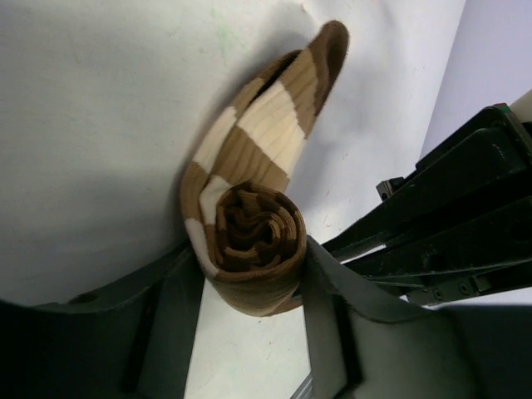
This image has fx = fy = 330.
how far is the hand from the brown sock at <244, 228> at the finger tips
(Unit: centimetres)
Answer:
1.7 cm
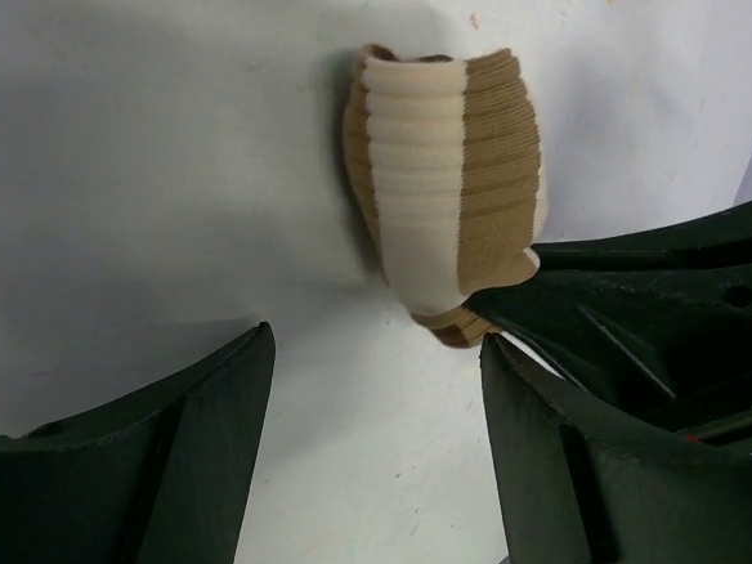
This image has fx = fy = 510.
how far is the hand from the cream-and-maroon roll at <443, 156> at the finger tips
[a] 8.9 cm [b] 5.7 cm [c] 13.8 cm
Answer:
b
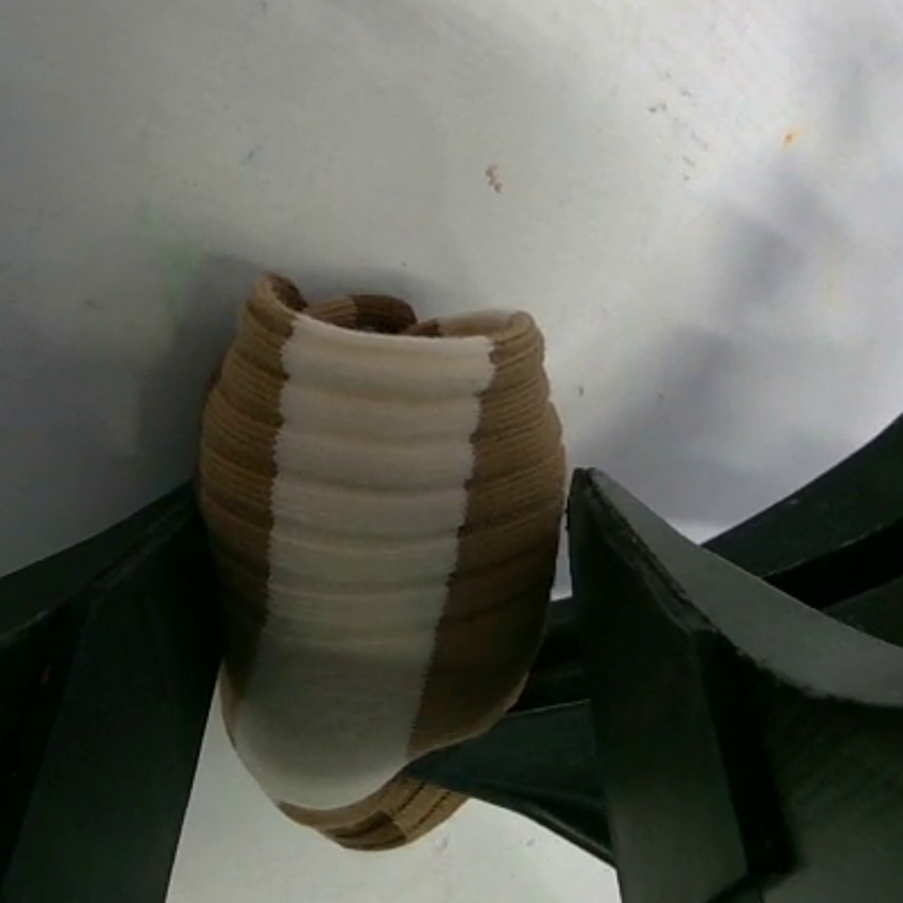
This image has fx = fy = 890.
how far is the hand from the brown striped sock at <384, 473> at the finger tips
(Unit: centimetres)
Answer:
2.7 cm
